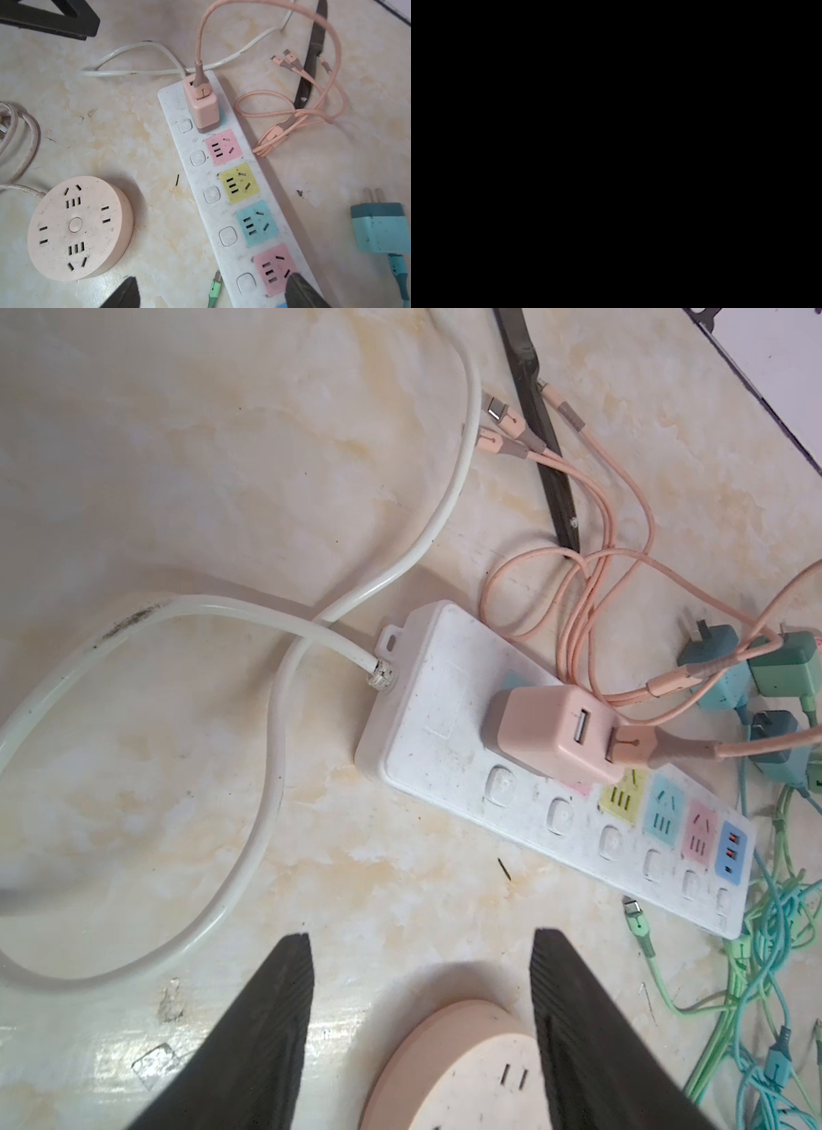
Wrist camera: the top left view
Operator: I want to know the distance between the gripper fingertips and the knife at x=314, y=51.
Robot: 32.4 centimeters
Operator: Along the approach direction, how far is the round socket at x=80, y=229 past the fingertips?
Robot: 10.4 centimeters
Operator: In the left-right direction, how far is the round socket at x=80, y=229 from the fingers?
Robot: left 13.9 centimeters
